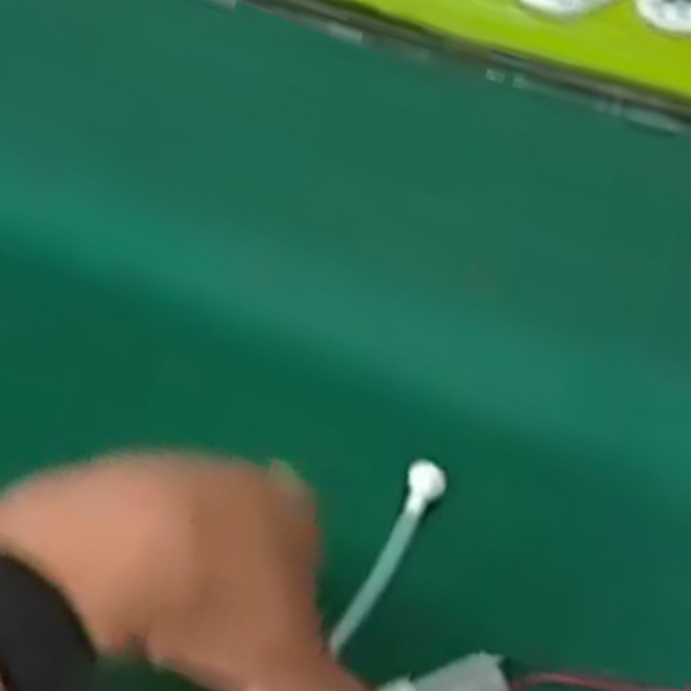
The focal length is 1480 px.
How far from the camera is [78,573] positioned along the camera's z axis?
36.3 cm

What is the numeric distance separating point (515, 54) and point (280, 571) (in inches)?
17.18

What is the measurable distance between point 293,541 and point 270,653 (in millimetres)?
34

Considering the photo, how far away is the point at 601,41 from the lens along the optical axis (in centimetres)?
79.3

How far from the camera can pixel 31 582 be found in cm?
35.7

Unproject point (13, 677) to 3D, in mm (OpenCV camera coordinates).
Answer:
(-75, 75, 343)

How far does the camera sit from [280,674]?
1.436 feet

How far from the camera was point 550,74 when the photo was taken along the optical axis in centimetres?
78.6

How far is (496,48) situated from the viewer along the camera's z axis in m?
0.80

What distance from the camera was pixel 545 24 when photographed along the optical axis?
2.643 ft

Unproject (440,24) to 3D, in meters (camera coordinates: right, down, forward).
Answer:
(0.053, -0.178, 0.812)

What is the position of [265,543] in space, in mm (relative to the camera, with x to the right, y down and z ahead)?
(-23, 57, 432)

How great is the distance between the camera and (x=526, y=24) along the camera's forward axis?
80.7 cm

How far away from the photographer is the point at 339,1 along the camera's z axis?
829mm
